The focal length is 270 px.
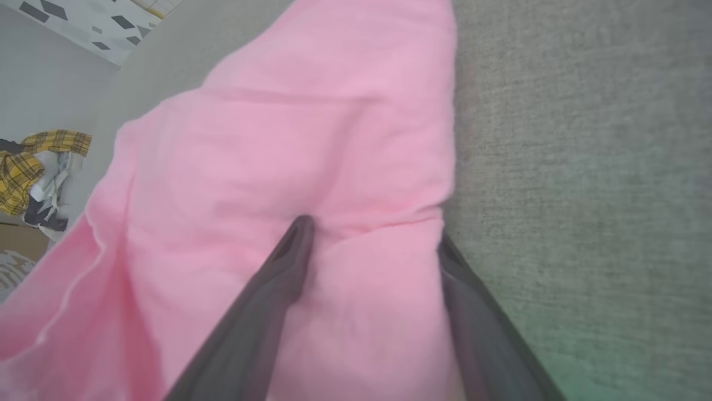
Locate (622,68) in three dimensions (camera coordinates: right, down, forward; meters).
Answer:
(0.080, -0.039, 0.079)

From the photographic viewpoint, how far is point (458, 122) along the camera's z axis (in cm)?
10.3

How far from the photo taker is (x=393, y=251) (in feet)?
0.280

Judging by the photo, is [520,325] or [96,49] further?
[96,49]

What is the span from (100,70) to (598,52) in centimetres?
221.1

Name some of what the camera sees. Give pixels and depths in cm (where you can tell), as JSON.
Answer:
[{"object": "garment", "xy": [289, 138]}, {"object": "counter", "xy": [584, 167], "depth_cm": 8.0}]

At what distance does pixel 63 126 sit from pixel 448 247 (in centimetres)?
207.9

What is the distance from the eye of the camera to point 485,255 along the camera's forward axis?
0.294 ft

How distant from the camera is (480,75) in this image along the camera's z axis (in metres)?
0.102

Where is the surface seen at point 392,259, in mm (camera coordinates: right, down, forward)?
(11, 18, 84)

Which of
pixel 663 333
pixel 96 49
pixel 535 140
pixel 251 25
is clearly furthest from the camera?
pixel 96 49

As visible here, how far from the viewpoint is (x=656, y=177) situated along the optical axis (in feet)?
0.232

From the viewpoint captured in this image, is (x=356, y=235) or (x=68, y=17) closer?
(x=356, y=235)

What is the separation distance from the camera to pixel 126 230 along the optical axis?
0.125 metres

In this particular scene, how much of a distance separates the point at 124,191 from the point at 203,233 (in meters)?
0.056

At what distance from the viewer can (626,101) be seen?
0.077 metres

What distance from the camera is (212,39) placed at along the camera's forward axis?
9.38 inches
